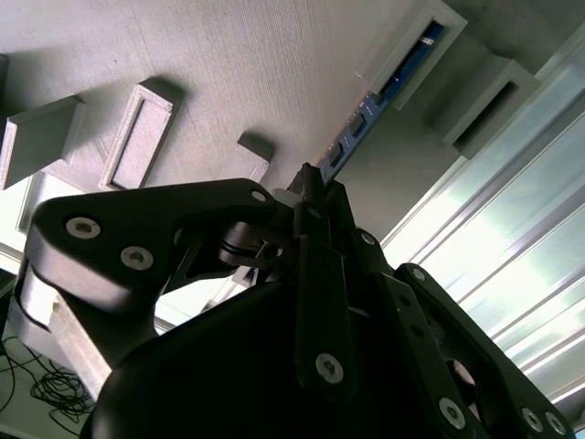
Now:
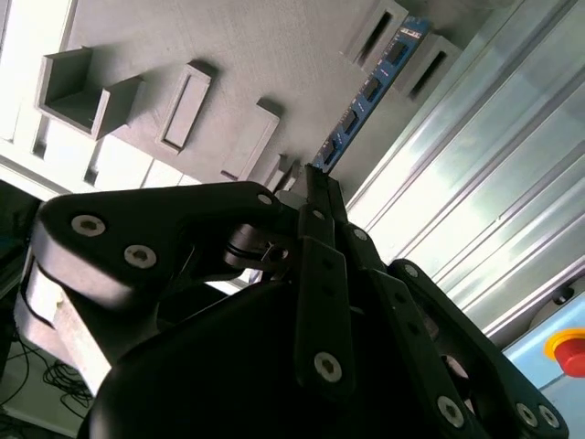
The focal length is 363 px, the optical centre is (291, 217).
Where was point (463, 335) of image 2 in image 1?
on the gripper
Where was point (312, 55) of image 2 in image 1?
[317, 77]
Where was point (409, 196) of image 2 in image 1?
[437, 261]
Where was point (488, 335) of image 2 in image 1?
hidden
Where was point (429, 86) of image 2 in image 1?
[488, 131]
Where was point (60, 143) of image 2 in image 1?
out of view
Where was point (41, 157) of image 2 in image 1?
out of view
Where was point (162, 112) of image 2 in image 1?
[108, 146]
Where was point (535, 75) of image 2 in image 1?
out of view
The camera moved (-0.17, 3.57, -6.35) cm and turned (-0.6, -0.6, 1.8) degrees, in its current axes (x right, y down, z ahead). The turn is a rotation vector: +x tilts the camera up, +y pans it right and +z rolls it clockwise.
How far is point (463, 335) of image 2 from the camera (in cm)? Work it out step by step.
Same point in image 1: it moves with the camera, so can't triangulate
Depth by eye: about 9.9 cm
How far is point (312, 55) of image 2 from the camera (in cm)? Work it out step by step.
Same point in image 1: (317, 77)
Lens distortion: small
Without the rotation = (317, 77) rotated by (0.6, 0.6, -1.8) degrees = (316, 72)
Shift in y = 72 - 55 = 17 px
Pixels from centre = 72 - 217 = -145 px
Depth = (focal length * move down - pixels from centre * move ahead) / shift = (363 * 3.57 - (-145) * (-6.35)) / 17 = (1295.91 - 920.75) / 17 = 375.16 / 17 = 22.1 cm
